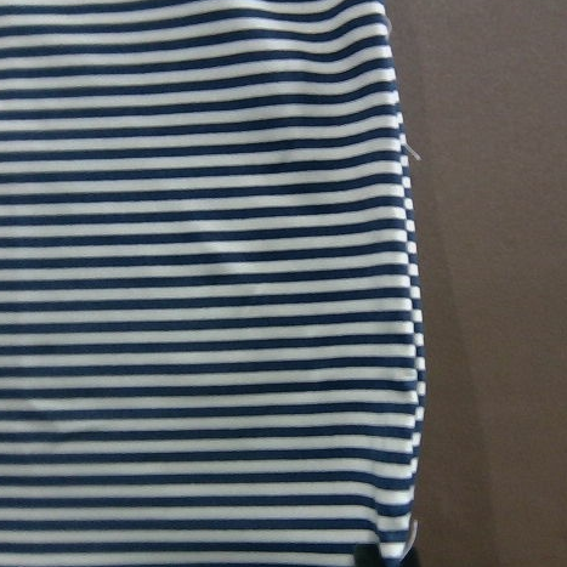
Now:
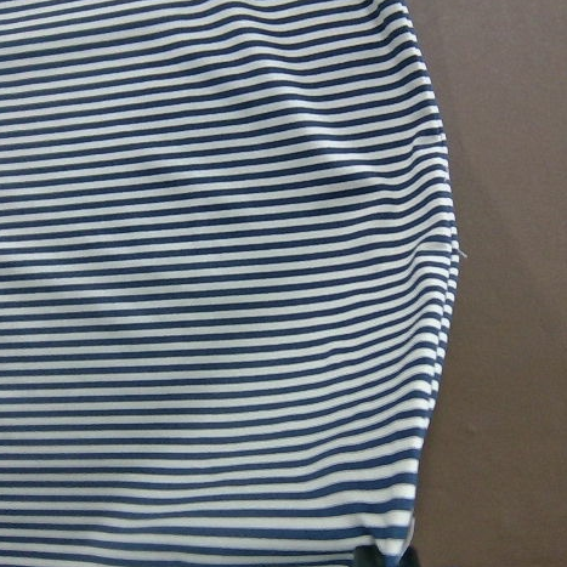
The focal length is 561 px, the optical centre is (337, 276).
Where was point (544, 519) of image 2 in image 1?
[496, 505]
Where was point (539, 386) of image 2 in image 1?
[498, 323]
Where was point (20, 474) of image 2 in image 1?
out of view
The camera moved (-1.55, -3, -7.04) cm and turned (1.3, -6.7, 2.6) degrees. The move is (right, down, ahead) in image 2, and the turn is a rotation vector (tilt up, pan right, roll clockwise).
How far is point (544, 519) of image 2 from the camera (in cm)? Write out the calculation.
In image 1: (496, 505)
Lens distortion: small
With the camera's turn undone = (496, 505) rotated by (-1.3, 6.7, -2.6) degrees = (583, 521)
Disparity in x = 583 - 544 = 39 px
Pixels from centre = 583 - 337 = 246 px
Depth = (focal length · move right - pixels from centre · move ahead) / disparity = (561 · (-1.55) - 246 · (-7.04)) / 39 = (-869.55 - (-1731.84)) / 39 = 862.29 / 39 = 22.1 cm
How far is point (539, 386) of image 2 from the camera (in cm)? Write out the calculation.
In image 1: (498, 323)
Lens distortion: small
With the camera's turn undone = (498, 323) rotated by (-1.3, 6.7, -2.6) degrees = (575, 329)
Disparity in y = 329 - 386 = -57 px
Pixels from centre = 329 - 276 = 53 px
Depth = (focal length · move down - pixels from centre · move ahead) / disparity = (561 · (-3) - 53 · (-7.04)) / (-57) = (-1683 - (-373.12)) / (-57) = -1309.88 / (-57) = 23.0 cm
